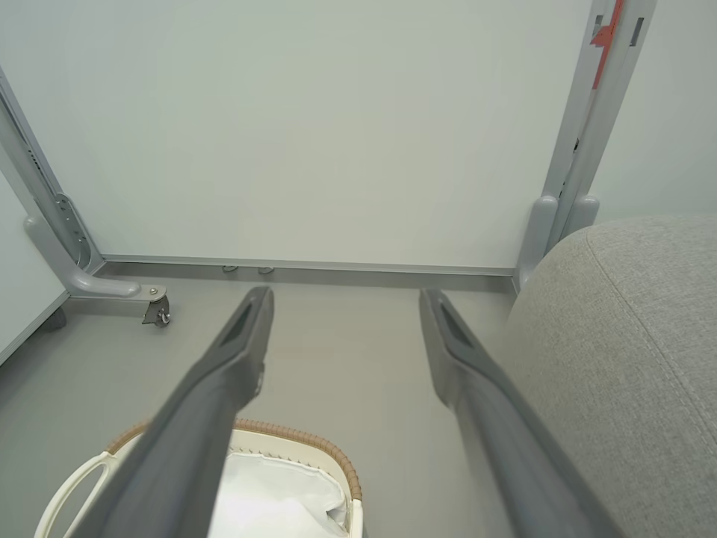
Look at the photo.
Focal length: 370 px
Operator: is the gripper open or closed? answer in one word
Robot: open
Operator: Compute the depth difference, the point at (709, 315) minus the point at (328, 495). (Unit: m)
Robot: Around -0.131 m
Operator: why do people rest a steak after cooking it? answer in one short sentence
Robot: resting lets the juices settle so the meat stays moist when it's cut.
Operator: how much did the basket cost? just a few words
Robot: can't tell from the photo
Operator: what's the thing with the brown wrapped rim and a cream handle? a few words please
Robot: a basket with a white lining
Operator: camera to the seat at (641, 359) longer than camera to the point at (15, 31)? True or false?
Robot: False
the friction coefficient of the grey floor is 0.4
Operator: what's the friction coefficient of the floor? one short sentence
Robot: the floor's friction coefficient is 0.4.
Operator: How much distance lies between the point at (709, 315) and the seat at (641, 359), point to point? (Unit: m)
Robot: Around 0.057 m
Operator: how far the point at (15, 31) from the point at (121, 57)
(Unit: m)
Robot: Around 0.200 m
